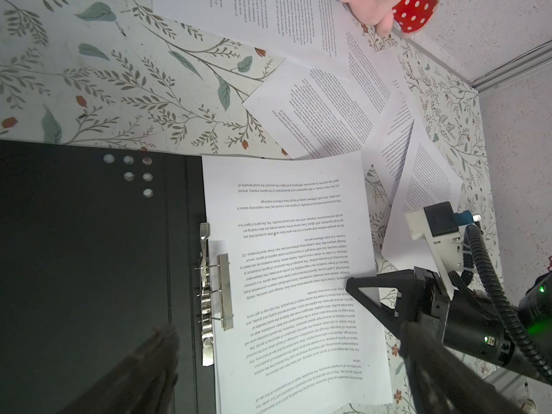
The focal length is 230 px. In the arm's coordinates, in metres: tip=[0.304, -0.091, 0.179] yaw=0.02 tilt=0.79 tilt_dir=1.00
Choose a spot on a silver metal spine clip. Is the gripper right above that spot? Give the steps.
Silver metal spine clip: pixel (205, 293)
Spot straight below the gripper: (209, 284)
Gap right in the picture ≈ -0.003 m
Gap up in the picture ≈ -0.009 m
Picture right, in the arm's axes = (cos(yaw), sin(yaw)) = (cos(0.02), sin(0.02)) = (1.000, 0.020)
Picture up, in the arm's axes = (-sin(yaw), cos(yaw)) = (-0.020, 1.000)
Move = gap right × picture right + gap up × picture up = -0.003 × (1.000, 0.020) + (-0.009) × (-0.020, 1.000) = (-0.003, -0.009) m
Goal = tip + move = (0.304, -0.091) + (-0.003, -0.009) = (0.301, -0.100) m
Distance to move = √((-0.003)² + (-0.009)²) = 0.009 m
Lined up (within 0.02 m)? 0.009 < 0.02, so yes
